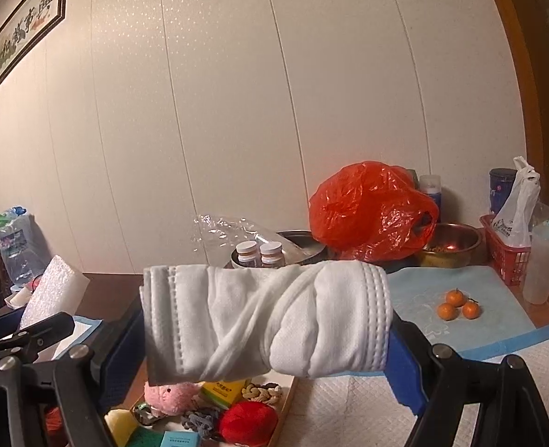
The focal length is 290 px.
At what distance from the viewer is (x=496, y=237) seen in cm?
49.6

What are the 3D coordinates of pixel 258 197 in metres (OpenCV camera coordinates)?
(-0.050, -0.084, 0.916)

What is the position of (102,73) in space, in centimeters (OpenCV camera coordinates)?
(-70.2, -61.0, 90.2)

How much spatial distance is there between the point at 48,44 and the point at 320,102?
56.08 inches

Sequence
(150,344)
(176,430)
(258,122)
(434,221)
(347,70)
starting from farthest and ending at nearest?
(258,122) > (347,70) > (434,221) > (176,430) > (150,344)

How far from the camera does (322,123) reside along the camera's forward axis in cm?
80.3

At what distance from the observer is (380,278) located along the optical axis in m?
0.101

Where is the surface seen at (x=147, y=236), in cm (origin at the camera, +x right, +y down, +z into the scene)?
(-50.6, 5.4, 106.9)

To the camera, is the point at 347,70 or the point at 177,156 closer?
the point at 347,70

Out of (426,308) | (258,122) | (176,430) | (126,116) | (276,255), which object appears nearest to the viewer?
(176,430)

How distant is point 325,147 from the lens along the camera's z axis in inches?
32.37

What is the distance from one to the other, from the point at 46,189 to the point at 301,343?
164.6 centimetres

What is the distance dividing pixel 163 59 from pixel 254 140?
0.454 meters

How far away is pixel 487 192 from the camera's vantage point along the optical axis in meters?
0.733

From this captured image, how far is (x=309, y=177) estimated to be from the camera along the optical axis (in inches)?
33.86

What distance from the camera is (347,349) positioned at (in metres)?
0.089

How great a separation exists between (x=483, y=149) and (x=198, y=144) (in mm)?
933

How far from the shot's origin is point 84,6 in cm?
81.5

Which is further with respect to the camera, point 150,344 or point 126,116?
point 126,116

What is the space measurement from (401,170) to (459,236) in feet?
0.761

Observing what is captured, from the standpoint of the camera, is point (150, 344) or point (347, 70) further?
point (347, 70)

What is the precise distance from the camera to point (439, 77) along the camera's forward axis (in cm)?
67.3

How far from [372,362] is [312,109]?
2.653 feet
